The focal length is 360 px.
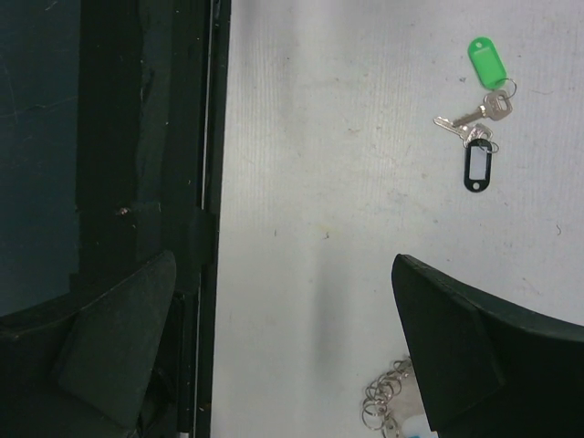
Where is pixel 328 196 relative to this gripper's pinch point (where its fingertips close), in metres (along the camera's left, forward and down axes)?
(-0.040, 0.196, -0.039)

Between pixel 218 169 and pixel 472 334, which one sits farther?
pixel 218 169

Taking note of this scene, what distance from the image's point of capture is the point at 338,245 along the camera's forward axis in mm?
346

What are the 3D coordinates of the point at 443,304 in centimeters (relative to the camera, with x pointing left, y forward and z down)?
(-4.3, 10.2, 2.5)

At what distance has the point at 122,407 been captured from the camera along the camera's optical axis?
103 millimetres

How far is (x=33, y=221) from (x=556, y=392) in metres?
0.456

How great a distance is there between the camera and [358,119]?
0.339 metres

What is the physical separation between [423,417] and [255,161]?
29.4 centimetres

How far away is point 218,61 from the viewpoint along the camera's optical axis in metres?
0.356

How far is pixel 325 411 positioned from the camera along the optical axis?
352 millimetres

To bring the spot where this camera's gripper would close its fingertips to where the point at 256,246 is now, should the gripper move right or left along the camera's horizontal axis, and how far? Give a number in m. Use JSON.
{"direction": "left", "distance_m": 0.030}

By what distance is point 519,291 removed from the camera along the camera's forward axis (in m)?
0.327

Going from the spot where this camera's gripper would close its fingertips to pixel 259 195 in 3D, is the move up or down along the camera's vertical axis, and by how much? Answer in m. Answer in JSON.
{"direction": "up", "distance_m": 0.040}

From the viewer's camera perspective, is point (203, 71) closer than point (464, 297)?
No

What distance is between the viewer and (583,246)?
31.9 centimetres

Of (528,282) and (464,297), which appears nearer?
(464,297)

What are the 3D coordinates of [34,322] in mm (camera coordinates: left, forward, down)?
(55, 77, 23)

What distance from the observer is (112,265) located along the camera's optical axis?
373mm

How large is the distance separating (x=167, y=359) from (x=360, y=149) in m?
0.281

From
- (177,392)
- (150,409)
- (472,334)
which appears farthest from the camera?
(177,392)

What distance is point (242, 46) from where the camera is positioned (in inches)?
13.78

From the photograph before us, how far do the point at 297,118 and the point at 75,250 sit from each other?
0.889 feet

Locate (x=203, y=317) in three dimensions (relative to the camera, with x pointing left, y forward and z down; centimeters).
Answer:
(8.8, 36.8, 10.2)

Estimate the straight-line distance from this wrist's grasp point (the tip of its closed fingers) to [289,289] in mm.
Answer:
210

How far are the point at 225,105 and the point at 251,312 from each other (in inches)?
8.16

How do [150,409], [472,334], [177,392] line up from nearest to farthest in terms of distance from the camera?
1. [472,334]
2. [150,409]
3. [177,392]

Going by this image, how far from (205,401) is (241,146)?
26.6 centimetres
